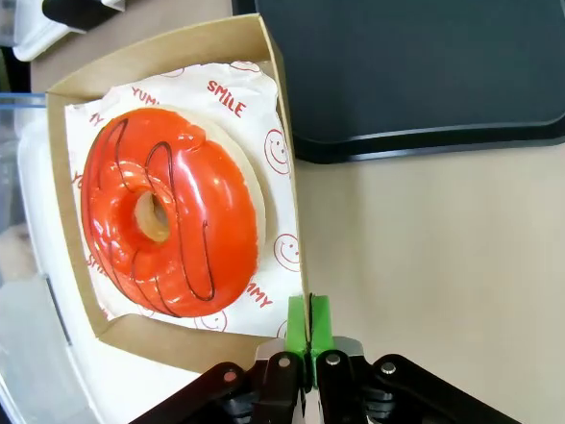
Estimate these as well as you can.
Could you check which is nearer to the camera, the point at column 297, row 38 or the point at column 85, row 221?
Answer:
point at column 85, row 221
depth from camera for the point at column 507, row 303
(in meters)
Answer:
0.223
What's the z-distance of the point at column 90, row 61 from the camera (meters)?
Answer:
0.300
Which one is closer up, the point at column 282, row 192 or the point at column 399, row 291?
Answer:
point at column 282, row 192
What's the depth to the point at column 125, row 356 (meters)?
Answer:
0.331
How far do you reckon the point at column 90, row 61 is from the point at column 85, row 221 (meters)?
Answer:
0.255
